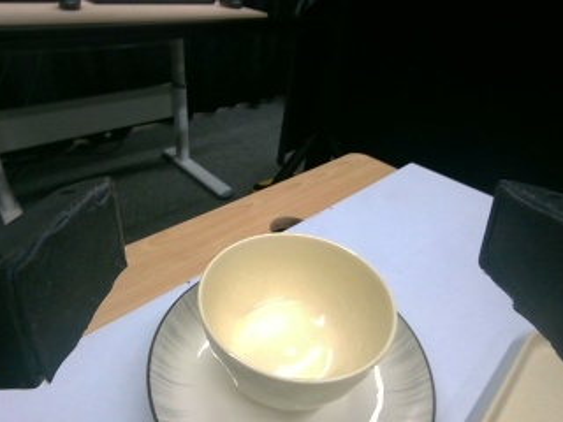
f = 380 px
Estimate the distance from the camera to pixel 336,136. (in millimeters) Number only.
1266
Say the depth of the bowl at 298,317. (in millimeters) Number only.
305
Tell me if pixel 220,196 is nearer to the camera than 1000 mm. Yes or no?
no
What's the camera's distance to pixel 394,213, in millimeters? Number only.
463
Between pixel 29,368 and pixel 175,313, how much farther out is the latter, in millimeters? Number only.
208
